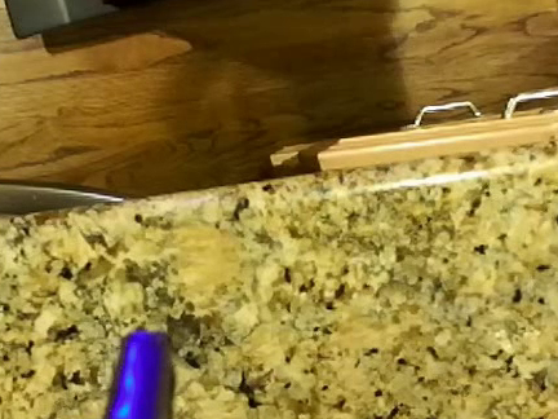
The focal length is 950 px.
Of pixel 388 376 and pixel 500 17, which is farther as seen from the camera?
pixel 500 17

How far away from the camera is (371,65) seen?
1.529 m

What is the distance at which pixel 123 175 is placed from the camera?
59.30 inches

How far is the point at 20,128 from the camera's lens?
58.55 inches

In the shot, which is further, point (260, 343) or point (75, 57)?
point (75, 57)

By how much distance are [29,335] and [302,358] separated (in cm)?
17.1

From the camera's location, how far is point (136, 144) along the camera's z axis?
4.933 feet

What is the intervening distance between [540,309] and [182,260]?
0.748 ft

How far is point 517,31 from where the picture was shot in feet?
5.091

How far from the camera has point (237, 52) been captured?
1.506m

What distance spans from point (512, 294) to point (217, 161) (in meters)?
0.959

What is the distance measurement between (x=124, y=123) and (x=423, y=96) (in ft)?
1.561

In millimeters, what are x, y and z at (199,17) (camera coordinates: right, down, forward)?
(-124, -294, 1498)

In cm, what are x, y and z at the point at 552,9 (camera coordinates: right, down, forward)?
(43.3, -31.4, 155.7)

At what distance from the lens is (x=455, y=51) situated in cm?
154.2

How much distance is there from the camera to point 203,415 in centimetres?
58.8

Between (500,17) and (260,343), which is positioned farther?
(500,17)

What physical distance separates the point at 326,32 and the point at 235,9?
14.6cm

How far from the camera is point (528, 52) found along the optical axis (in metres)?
1.556

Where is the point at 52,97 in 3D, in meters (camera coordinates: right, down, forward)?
(-0.354, -0.172, 1.488)

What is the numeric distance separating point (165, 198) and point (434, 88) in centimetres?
102.4
